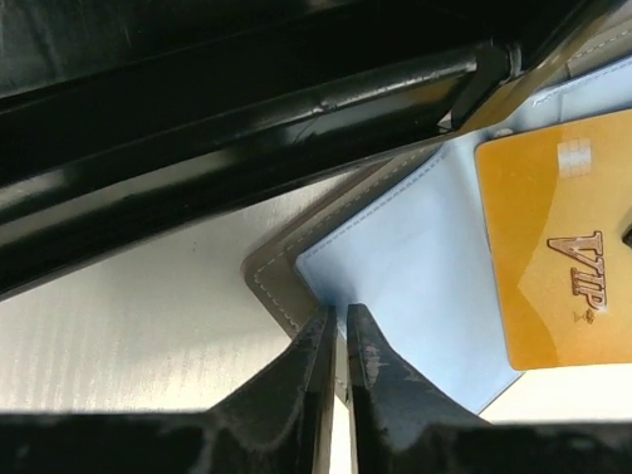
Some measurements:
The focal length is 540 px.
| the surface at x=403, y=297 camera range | 6.1 inches |
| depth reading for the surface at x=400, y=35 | 3.8 inches |
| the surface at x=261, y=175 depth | 3.8 inches |
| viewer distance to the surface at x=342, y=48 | 3.9 inches |
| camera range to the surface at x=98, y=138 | 3.3 inches |
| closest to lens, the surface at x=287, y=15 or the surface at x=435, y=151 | The surface at x=287, y=15 |
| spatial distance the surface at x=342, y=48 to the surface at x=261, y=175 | 1.1 inches |
